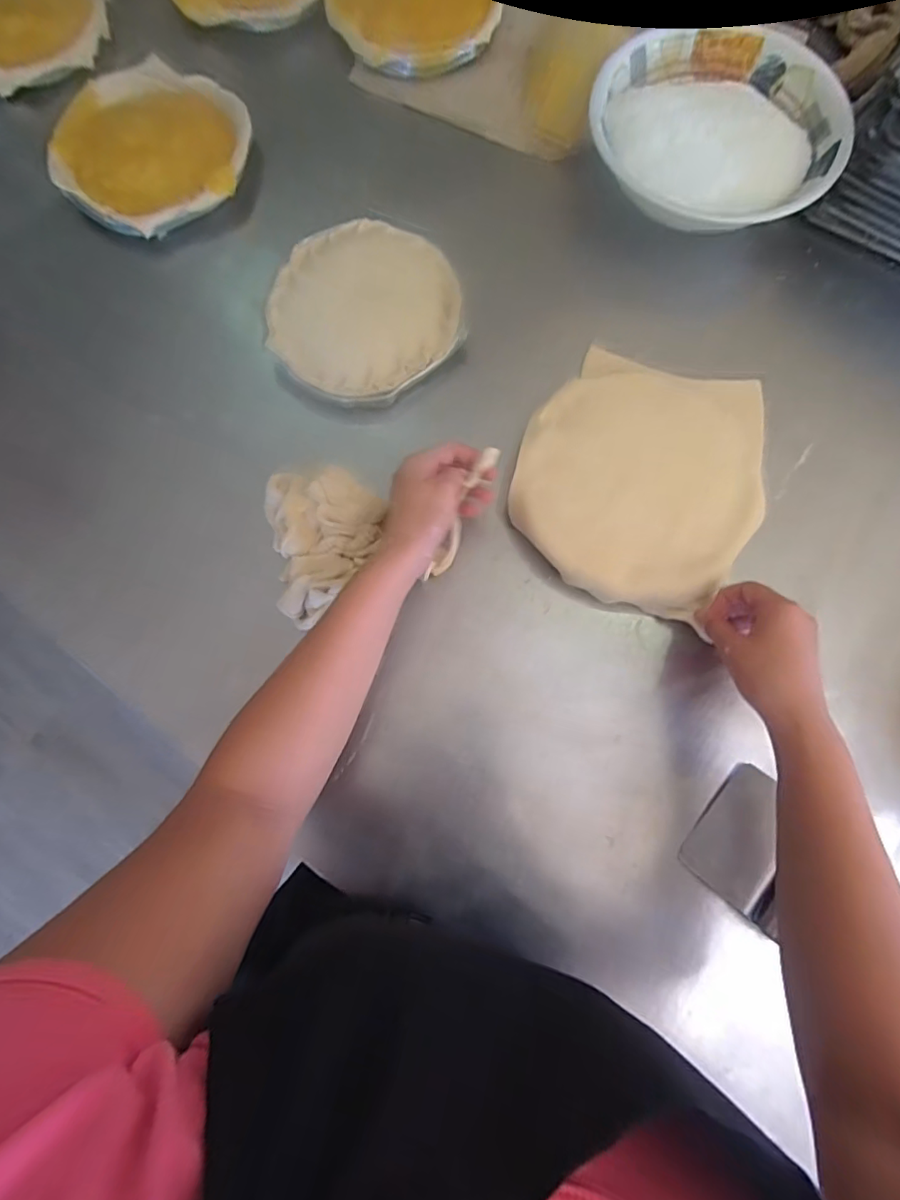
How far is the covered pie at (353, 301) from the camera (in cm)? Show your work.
Edge pixels: (264, 312), (465, 312)
Actual size ≈ 19.5 cm
Apparent size = 465 - 264 = 201 px
Focal length ≈ 530 px
Distance = focal length * actual size / apparent size = 530 * 19.5 / 201 = 51.4 cm
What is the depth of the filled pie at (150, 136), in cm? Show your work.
Edge pixels: (63, 112), (237, 187)
Actual size ≈ 20.0 cm
Apparent size = sqrt((237 - 63)^2 + (187 - 112)^2) = 189 px
Distance = focal length * actual size / apparent size = 530 * 20.0 / 189 = 56.1 cm
